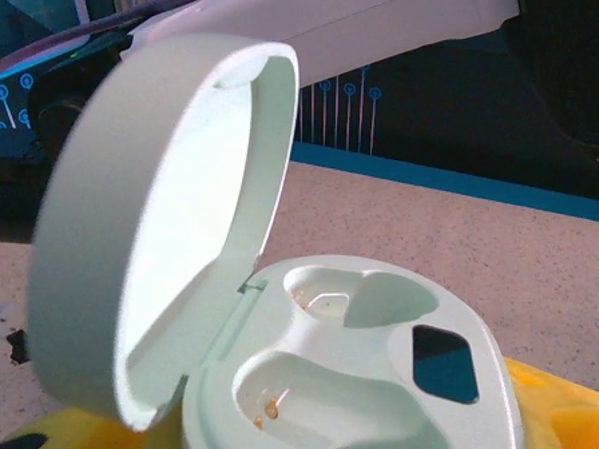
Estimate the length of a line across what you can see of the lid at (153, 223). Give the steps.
True size ≈ 3.9 cm
Opposite edges: (87, 408), (221, 36)
Apparent size = √((221 - 87)² + (408 - 36)²) = 395 px
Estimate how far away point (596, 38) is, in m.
0.21
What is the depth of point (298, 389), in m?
0.06
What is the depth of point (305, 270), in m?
0.08
